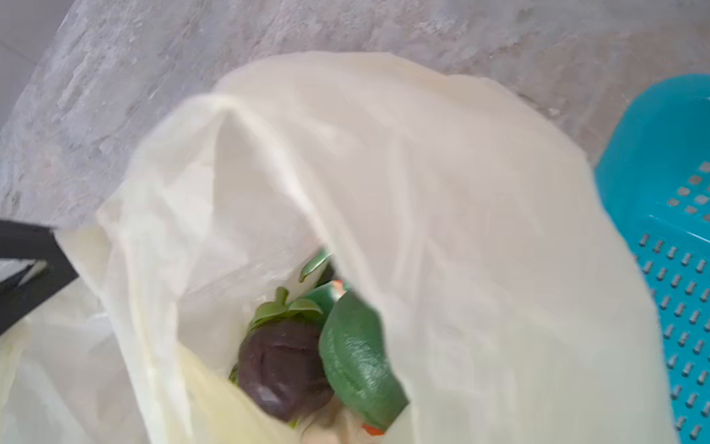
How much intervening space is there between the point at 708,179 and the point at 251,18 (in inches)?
15.52

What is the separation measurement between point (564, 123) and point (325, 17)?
0.229m

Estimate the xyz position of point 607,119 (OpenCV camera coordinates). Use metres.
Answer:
(0.187, -0.071, 0.336)

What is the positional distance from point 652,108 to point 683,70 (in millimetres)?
144

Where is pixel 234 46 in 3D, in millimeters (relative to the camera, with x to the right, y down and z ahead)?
(-116, -159, 450)

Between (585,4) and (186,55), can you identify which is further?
(186,55)

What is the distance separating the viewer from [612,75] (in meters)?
0.341

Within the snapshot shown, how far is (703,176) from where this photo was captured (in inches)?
10.18

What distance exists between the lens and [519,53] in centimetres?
36.5

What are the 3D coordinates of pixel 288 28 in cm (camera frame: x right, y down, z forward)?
(-6.2, -17.0, 43.5)

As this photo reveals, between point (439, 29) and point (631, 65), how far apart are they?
0.495ft

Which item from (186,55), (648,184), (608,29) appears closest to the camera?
(648,184)

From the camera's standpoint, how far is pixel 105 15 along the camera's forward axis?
51.6cm

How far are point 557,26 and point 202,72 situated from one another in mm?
325

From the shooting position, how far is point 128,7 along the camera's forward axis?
0.507 metres

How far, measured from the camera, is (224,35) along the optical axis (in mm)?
457

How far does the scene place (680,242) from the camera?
0.977 ft

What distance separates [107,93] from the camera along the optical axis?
0.492m

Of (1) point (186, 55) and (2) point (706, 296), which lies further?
(1) point (186, 55)

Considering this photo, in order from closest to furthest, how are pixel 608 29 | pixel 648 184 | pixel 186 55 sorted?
pixel 648 184 → pixel 608 29 → pixel 186 55

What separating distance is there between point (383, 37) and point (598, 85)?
0.585ft

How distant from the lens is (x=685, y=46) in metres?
0.331
